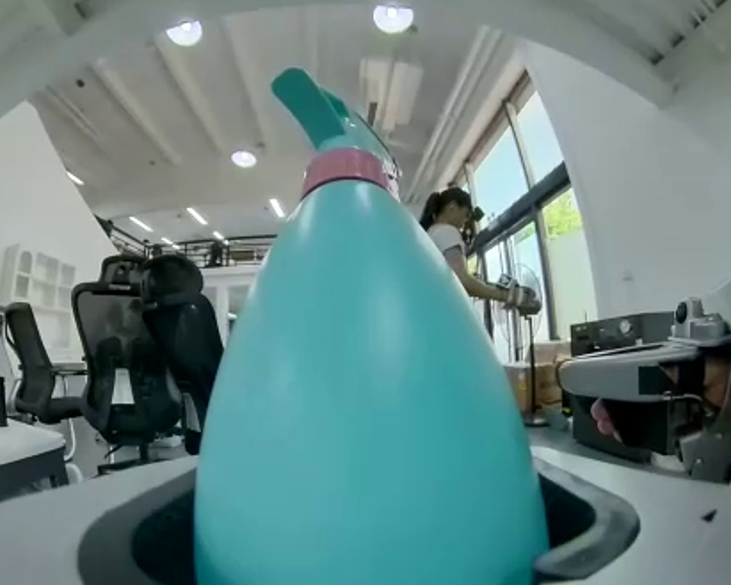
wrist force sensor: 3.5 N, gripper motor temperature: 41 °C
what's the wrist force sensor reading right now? it reads 3.5 N
What distance separates the spray bottle at (369,454) from the camera? (in cm) 5 cm
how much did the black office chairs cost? i can't tell what the chairs cost from a photo.
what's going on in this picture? a teal spray bottle with a pink collar stands close to the camera in a bright, white-walled workspace, with black office chairs on the left and a person near tall windows in the back.
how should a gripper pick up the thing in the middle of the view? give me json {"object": "teal spray bottle", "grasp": "around the body, below the pink collar", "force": "gentle but firm", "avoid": "squeezing the trigger", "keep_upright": true}
